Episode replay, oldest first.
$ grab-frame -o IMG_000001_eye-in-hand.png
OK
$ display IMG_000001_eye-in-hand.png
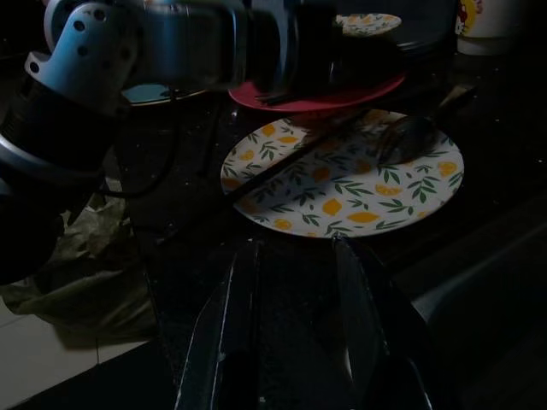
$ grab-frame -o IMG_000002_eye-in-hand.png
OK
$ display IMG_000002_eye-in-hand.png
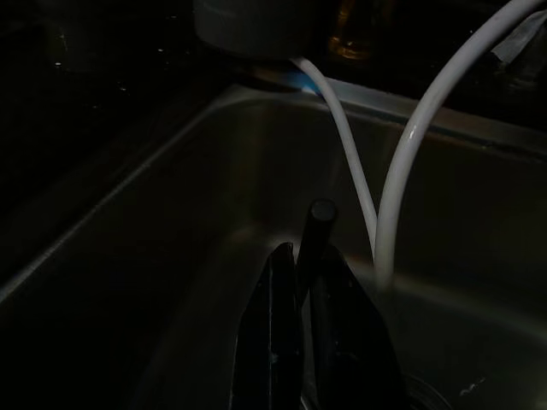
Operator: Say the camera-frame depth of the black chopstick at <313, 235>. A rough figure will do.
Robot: 0.08 metres
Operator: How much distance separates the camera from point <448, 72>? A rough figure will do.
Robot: 0.18 metres
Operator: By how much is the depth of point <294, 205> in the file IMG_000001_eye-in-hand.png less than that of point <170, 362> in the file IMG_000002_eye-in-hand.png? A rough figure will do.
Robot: 0.04 metres
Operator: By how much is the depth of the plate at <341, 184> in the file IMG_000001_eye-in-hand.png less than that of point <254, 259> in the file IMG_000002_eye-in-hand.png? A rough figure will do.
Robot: 0.10 metres
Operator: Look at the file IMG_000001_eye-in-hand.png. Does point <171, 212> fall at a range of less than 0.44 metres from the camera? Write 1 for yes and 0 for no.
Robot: 1
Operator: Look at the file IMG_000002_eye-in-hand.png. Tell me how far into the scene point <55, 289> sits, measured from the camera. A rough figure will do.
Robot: 0.18 metres
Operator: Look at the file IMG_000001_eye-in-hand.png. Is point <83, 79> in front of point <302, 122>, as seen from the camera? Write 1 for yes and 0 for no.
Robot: 1
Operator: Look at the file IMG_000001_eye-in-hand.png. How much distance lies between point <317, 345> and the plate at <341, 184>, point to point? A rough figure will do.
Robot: 0.14 metres
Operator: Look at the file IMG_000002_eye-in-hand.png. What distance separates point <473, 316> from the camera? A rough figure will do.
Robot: 0.35 metres
